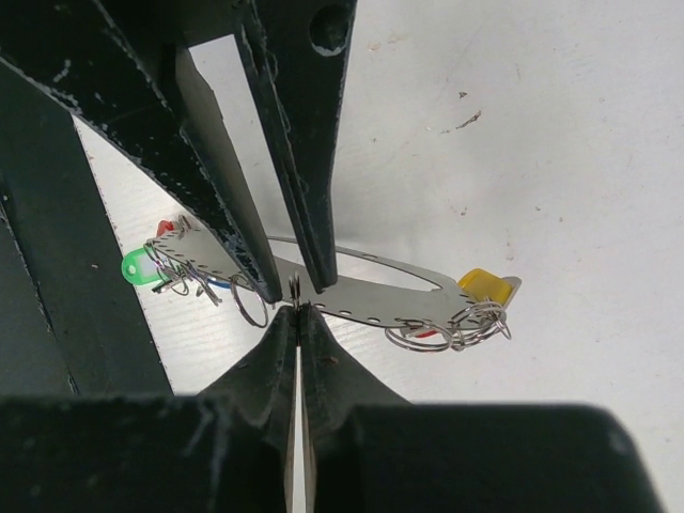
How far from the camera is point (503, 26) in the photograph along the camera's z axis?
28.5 cm

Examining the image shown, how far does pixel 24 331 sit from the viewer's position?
280 mm

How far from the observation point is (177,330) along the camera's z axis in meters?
0.29

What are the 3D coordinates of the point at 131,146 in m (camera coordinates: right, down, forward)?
(-0.041, -0.022, 0.087)

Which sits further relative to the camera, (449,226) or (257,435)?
(449,226)

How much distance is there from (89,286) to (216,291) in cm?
8.2

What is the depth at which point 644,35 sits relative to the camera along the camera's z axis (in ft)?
0.96

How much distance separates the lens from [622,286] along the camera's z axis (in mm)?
309

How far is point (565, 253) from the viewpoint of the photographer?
0.30m

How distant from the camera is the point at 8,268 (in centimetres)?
27.5

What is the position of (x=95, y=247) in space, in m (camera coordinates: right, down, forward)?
(-0.156, -0.006, 0.278)

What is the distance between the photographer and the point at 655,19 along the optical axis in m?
0.29

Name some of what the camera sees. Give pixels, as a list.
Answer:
- keyring (296, 290)

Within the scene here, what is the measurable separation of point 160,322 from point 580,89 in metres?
0.30

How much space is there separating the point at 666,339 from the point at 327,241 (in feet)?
0.96

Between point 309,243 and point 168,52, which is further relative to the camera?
point 309,243

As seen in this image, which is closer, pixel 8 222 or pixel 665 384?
pixel 8 222

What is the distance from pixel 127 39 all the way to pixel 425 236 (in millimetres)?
242
